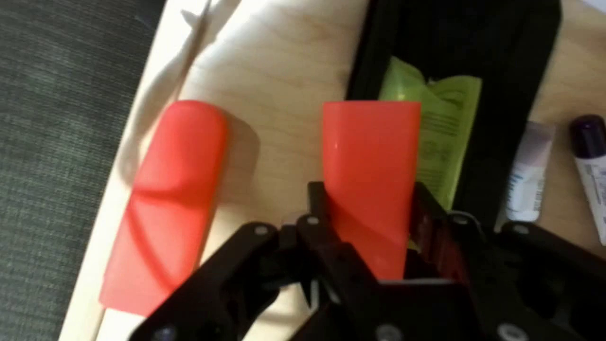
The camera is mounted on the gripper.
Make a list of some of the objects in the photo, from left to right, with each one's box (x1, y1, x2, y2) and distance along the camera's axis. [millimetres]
black pouch: [346, 0, 561, 229]; 178 mm
green packet: [379, 57, 481, 210]; 170 mm
white tube: [506, 121, 555, 222]; 195 mm

